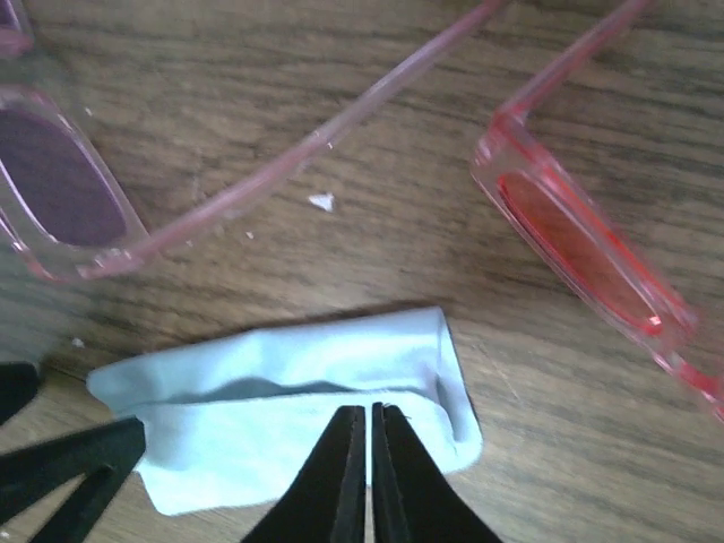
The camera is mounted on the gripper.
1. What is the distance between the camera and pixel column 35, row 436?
19 centimetres
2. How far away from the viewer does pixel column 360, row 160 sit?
14 centimetres
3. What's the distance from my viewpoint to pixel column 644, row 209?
12 centimetres
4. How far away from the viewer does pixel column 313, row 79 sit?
14 centimetres
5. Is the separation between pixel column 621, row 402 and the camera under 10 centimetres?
Nope
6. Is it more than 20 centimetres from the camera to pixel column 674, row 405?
Nope
